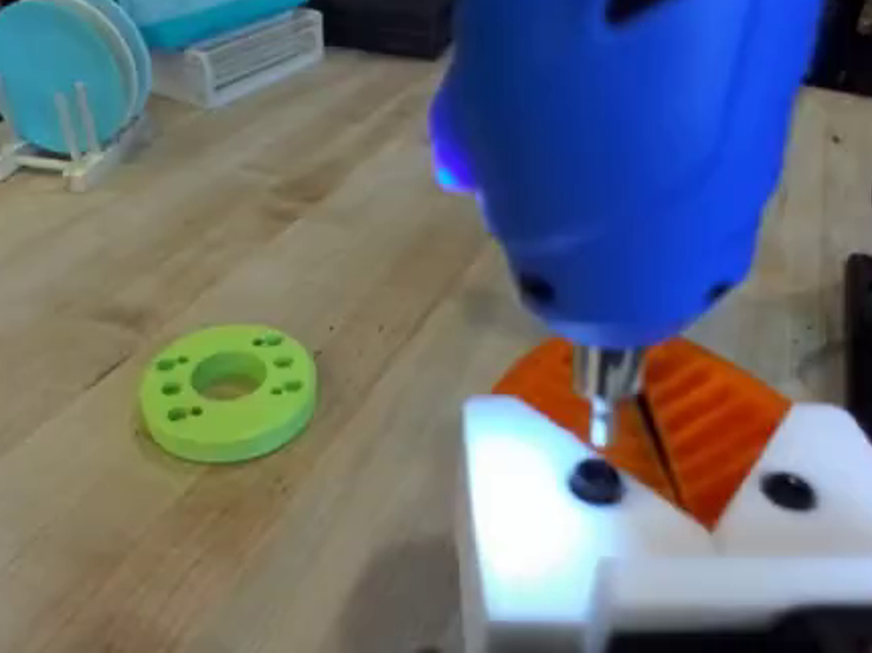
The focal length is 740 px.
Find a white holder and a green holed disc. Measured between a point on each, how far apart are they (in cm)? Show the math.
White holder: at (9, 156), depth ~ 58.6 cm
Green holed disc: at (229, 381), depth ~ 40.8 cm
Gap in the image plane ~ 27.6 cm
Depth gap = 58.6 - 40.8 = 17.8 cm
Total distance = sqrt(gap in the image plane**2 + depth gap**2) = sqrt(27.6**2 + 17.8**2) = 32.8 cm
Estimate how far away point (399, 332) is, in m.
0.458
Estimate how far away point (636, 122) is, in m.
0.078
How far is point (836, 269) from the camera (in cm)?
54.9
